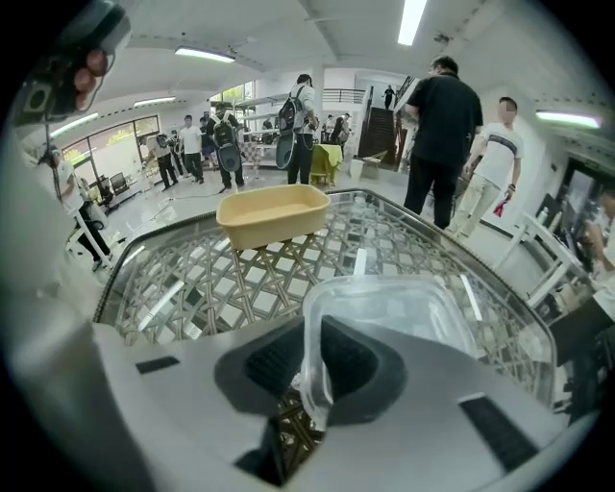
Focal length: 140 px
From where the picture was taken, the spot at pixel (185,226) is about 24 centimetres away.
Of the spot at pixel (274,114) and the spot at pixel (280,293), the lower depth value goes to the spot at pixel (280,293).
The direct distance between the spot at pixel (274,114) and the spot at pixel (315,159) works out to 209 centimetres.
